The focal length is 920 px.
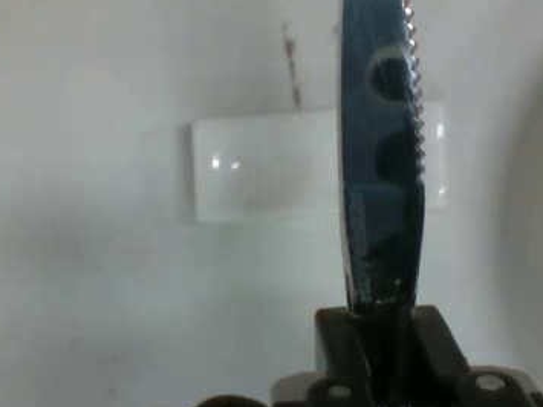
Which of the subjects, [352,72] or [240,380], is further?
[240,380]

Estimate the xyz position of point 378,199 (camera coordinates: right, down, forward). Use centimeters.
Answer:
(2.1, -0.1, 18.3)

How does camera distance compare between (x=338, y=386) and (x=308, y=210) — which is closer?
(x=338, y=386)

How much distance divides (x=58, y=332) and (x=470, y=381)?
0.172 m

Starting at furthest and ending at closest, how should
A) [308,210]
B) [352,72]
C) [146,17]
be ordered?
[146,17] > [308,210] > [352,72]

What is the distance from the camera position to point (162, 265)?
287mm

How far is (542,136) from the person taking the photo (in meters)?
0.271

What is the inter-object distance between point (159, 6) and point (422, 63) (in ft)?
0.268

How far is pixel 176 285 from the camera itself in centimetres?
28.6

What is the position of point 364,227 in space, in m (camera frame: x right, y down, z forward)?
(0.019, 0.005, 0.185)

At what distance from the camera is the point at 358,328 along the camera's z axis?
7.44 inches

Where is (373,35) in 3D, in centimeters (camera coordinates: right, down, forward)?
(1.9, -3.1, 17.3)

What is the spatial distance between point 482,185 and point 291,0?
0.079 metres

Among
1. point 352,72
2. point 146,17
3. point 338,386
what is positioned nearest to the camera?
point 338,386

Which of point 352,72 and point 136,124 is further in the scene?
point 136,124

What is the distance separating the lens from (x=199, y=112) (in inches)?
11.24

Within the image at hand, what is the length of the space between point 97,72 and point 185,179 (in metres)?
0.044

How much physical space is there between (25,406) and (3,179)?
0.073 meters

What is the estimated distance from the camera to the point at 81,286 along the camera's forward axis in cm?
29.0

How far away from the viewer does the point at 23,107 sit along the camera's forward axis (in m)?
0.294

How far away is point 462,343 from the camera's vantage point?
274mm

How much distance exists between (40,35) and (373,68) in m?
0.152

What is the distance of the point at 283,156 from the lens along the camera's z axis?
0.870 ft
